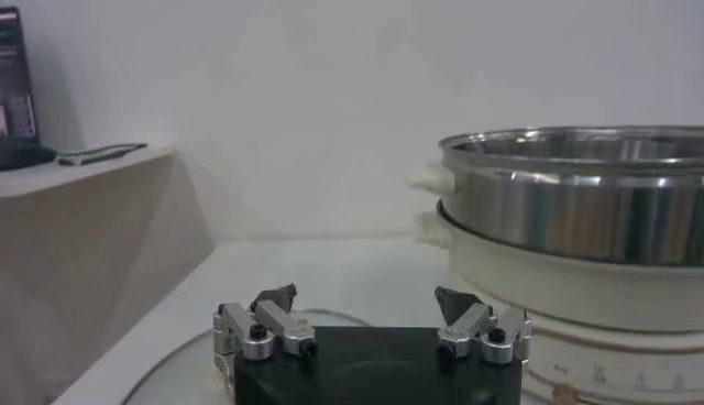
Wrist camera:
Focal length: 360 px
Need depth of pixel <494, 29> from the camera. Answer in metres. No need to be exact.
About 0.63 metres.
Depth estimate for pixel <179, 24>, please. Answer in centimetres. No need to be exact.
About 68 centimetres.
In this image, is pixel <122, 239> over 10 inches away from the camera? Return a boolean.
True
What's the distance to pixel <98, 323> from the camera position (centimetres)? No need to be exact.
About 87 centimetres.
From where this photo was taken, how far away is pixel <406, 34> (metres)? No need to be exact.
About 0.65 metres.
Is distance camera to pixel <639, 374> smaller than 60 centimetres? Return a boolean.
True
